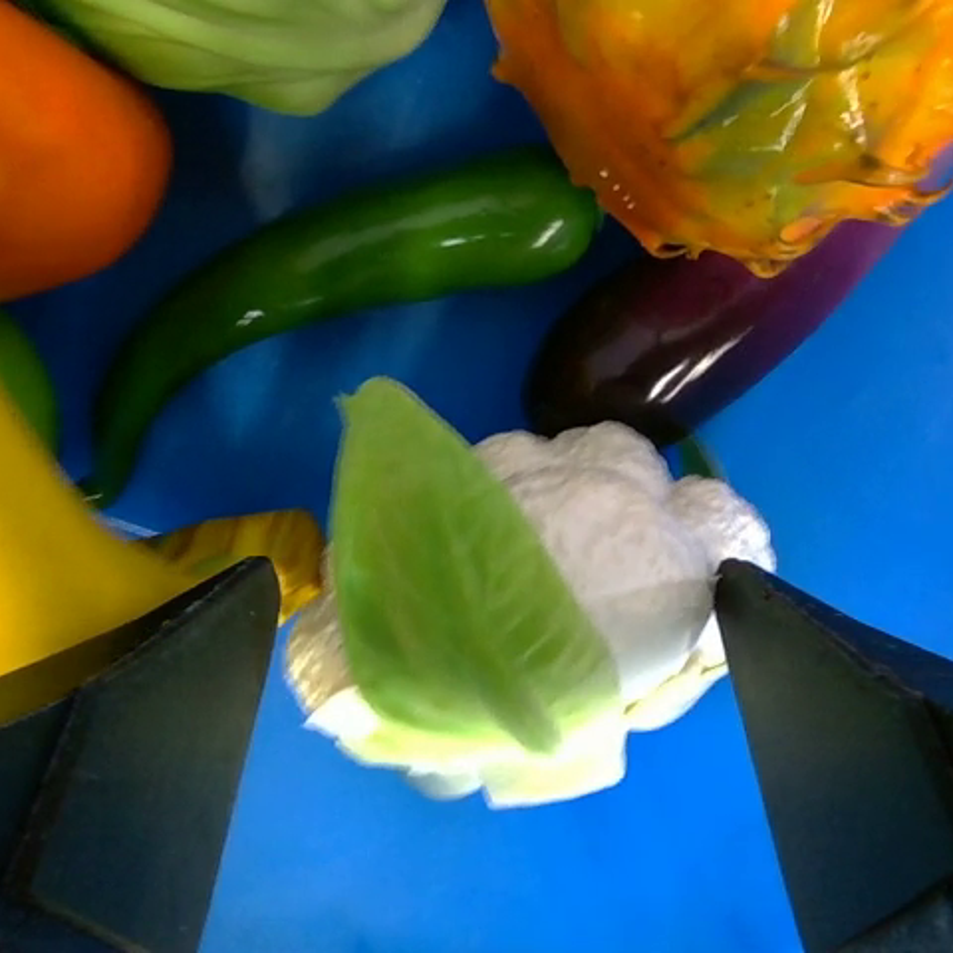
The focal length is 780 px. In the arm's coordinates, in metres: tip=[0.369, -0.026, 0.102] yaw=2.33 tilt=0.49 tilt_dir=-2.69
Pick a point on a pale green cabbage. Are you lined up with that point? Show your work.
Pale green cabbage: at (280, 54)
Going straight down, the gripper lands at: (501, 584)
Gap right in the picture ≈ -0.035 m
Gap up in the picture ≈ 0.092 m
Picture right, in the arm's axes = (cos(yaw), sin(yaw)) = (cos(2.33), sin(2.33)) = (-0.688, 0.725)
Picture up, in the arm's axes = (-sin(yaw), cos(yaw)) = (-0.725, -0.688)
Move = gap right × picture right + gap up × picture up = -0.035 × (-0.688, 0.725) + 0.092 × (-0.725, -0.688) = (-0.043, -0.089) m
Goal = tip + move = (0.369, -0.026) + (-0.043, -0.089) = (0.326, -0.115) m
Length of the move = √((-0.043)² + (-0.089)²) = 0.099 m
Lined up (within 0.02 m)? 0.099 ≥ 0.02, so no
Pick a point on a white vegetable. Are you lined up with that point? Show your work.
White vegetable: at (638, 541)
Going straight down, the gripper lands at: (501, 584)
Gap right in the picture ≈ 0.022 m
Gap up in the picture ≈ 0.015 m
Picture right, in the arm's axes = (cos(yaw), sin(yaw)) = (cos(2.33), sin(2.33)) = (-0.688, 0.725)
Picture up, in the arm's axes = (-sin(yaw), cos(yaw)) = (-0.725, -0.688)
Move = gap right × picture right + gap up × picture up = 0.022 × (-0.688, 0.725) + 0.015 × (-0.725, -0.688) = (-0.026, 0.006) m
Goal = tip + move = (0.369, -0.026) + (-0.026, 0.006) = (0.343, -0.020) m
Length of the move = √((-0.026)² + 0.006²) = 0.027 m
Lined up (within 0.02 m)? 0.027 ≥ 0.02, so no
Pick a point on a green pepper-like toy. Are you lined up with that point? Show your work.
Green pepper-like toy: at (501, 219)
Going straight down, the gripper lands at: (501, 584)
Gap right in the picture ≈ 0.008 m
Gap up in the picture ≈ 0.062 m
Picture right, in the arm's axes = (cos(yaw), sin(yaw)) = (cos(2.33), sin(2.33)) = (-0.688, 0.725)
Picture up, in the arm's axes = (-sin(yaw), cos(yaw)) = (-0.725, -0.688)
Move = gap right × picture right + gap up × picture up = 0.008 × (-0.688, 0.725) + 0.062 × (-0.725, -0.688) = (-0.050, -0.037) m
Goal = tip + move = (0.369, -0.026) + (-0.050, -0.037) = (0.319, -0.063) m
Length of the move = √((-0.050)² + (-0.037)²) = 0.062 m
Lined up (within 0.02 m)? 0.062 ≥ 0.02, so no
